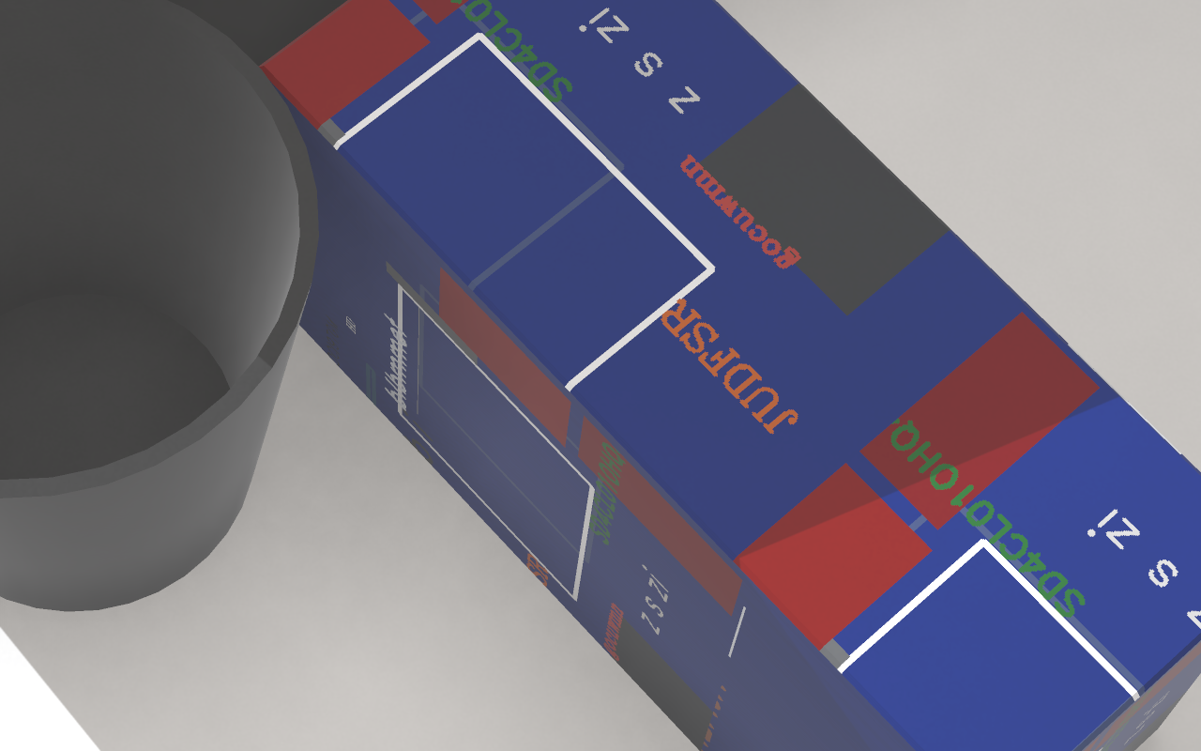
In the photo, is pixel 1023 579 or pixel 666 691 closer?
pixel 1023 579

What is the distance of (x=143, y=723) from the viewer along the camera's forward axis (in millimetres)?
555

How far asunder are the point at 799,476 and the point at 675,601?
0.138 ft

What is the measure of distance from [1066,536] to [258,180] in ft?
0.476

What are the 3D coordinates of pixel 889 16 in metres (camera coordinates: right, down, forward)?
(0.057, -0.071, 0.621)

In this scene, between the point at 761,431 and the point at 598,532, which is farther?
the point at 598,532

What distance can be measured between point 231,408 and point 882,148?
17.8 centimetres

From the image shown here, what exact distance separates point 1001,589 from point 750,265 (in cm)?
6.5

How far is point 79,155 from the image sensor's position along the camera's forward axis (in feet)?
1.791

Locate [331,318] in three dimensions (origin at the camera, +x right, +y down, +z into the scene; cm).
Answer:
(-4.9, -1.0, 56.6)

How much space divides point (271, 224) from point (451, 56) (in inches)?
1.66

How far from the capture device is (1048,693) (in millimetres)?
470

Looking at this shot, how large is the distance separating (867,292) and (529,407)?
0.191 ft

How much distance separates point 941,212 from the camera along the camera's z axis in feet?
1.985

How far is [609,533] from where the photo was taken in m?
0.517

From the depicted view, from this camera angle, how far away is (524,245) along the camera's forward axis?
1.622 ft

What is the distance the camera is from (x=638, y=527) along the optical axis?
1.649 ft

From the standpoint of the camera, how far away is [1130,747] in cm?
54.8

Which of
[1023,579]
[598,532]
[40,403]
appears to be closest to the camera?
[1023,579]

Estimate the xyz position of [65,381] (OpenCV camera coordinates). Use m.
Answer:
(-0.098, 0.001, 0.576)

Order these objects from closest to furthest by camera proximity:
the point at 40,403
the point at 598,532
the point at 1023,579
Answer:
the point at 1023,579
the point at 598,532
the point at 40,403

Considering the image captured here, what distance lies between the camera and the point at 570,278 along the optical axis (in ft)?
1.617
